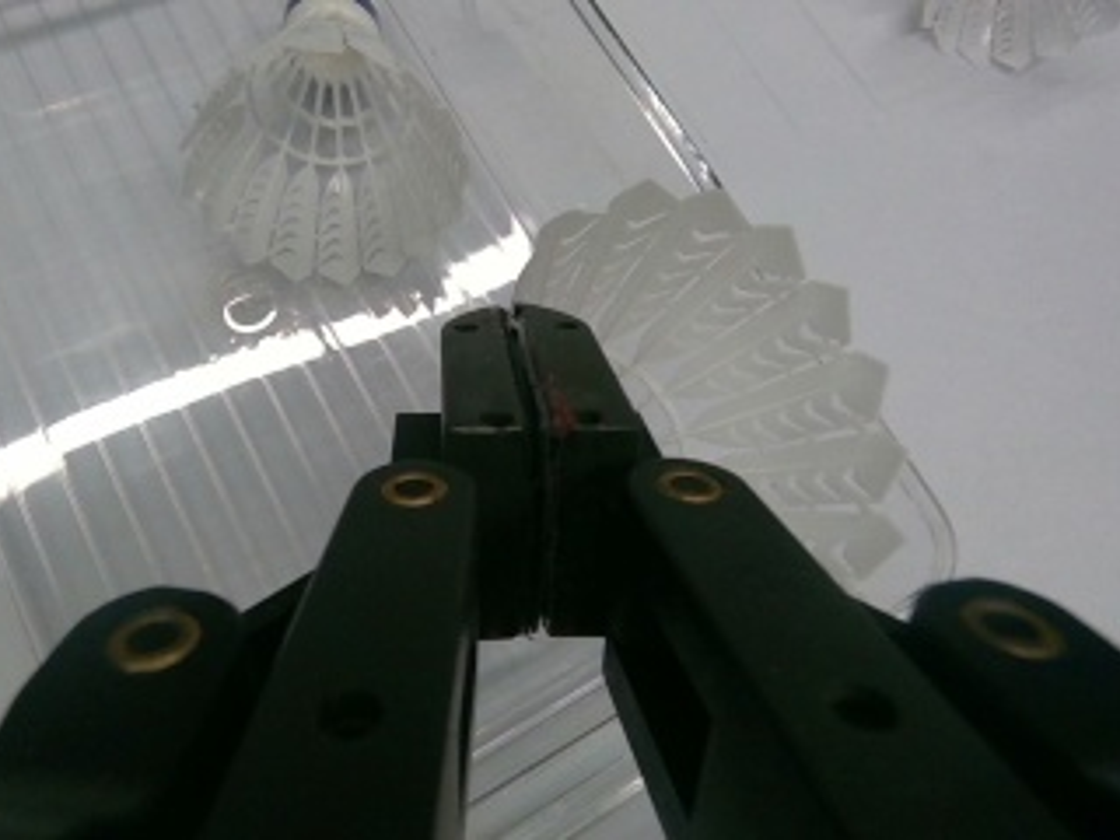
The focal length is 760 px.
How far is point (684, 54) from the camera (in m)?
0.237
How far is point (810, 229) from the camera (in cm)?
22.4
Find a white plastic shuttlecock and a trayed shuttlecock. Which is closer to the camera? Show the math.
White plastic shuttlecock: at (327, 166), depth ≈ 20.1 cm
Trayed shuttlecock: at (722, 334), depth ≈ 15.4 cm
Compare the depths: 15.4 < 20.1
Answer: trayed shuttlecock
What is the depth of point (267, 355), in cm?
19.3
